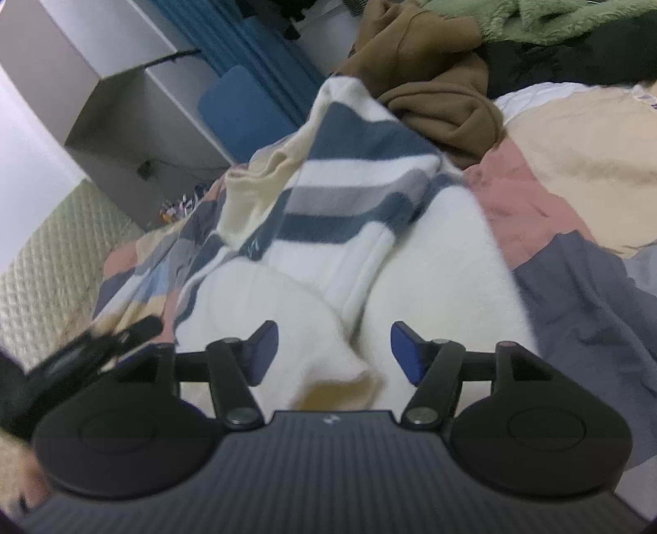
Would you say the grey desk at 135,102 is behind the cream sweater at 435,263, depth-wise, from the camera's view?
Yep
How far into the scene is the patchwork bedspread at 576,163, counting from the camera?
205 mm
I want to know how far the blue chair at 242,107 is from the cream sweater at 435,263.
1549 mm
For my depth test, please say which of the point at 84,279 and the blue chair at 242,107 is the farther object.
The blue chair at 242,107
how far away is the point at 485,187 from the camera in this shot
276 mm
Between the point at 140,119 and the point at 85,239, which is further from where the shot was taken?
The point at 140,119
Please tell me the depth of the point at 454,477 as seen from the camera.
39 mm
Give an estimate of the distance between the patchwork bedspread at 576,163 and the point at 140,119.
1933 mm
